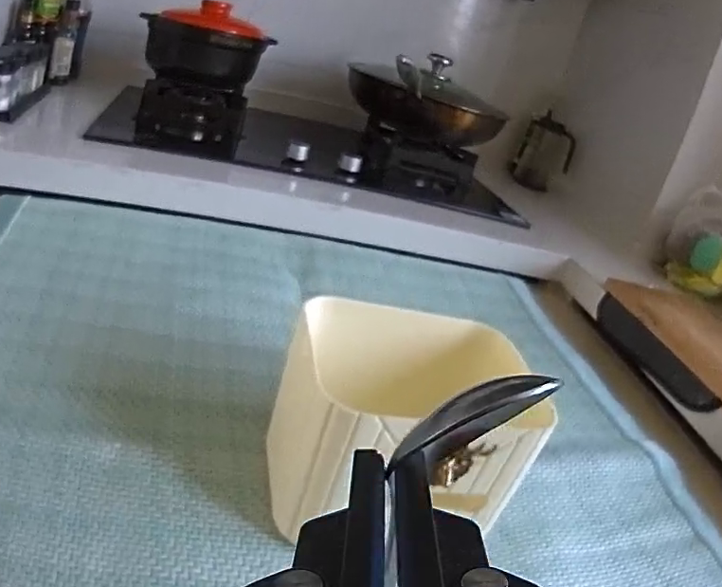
Query: More than 2.7 m between the camera and the spot at x=613, y=242?
Result: no
Query: Checking: how far is the spot at x=120, y=511 from the spot at x=679, y=204? (Unit: m)
Result: about 1.098 m
Query: For this photo, is the spot at x=120, y=511 or the spot at x=73, y=119 closer to the camera?
Result: the spot at x=120, y=511
Query: Which is the far one, the spot at x=221, y=42 or the spot at x=580, y=189?
Result: the spot at x=580, y=189
Query: what is distance of the spot at x=679, y=204 to the camera
(Unit: m)
Result: about 1.032 m
Query: Estimate how far the spot at x=73, y=119 lies from the spot at x=322, y=91 in the physical scene. (Unit: m)
Result: about 0.613 m
Query: What depth does the camera see the spot at x=322, y=91 at? (Unit: m)
Result: about 1.277 m
